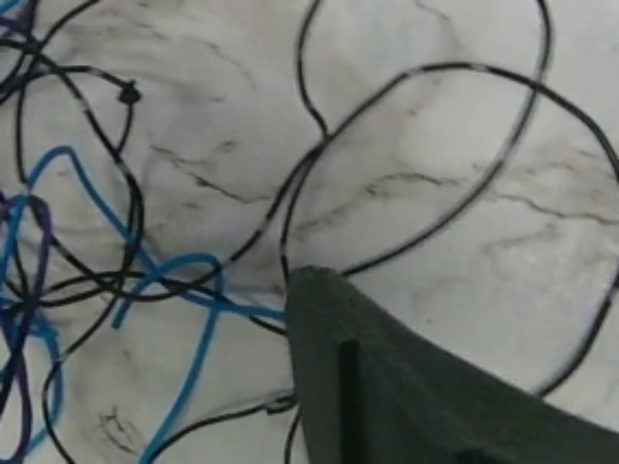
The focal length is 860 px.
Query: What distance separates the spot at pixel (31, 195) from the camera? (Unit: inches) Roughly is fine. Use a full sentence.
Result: From the lens, the spot at pixel (31, 195) is about 8 in away.
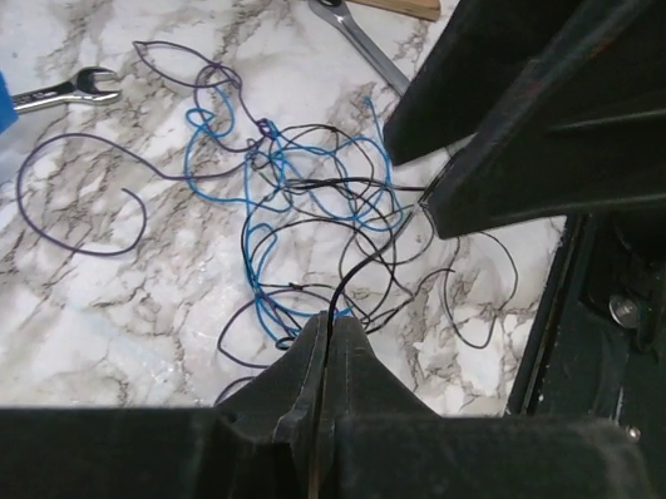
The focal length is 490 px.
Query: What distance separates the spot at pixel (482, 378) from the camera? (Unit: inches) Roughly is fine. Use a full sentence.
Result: From the lens, the spot at pixel (482, 378) is about 13 in away.
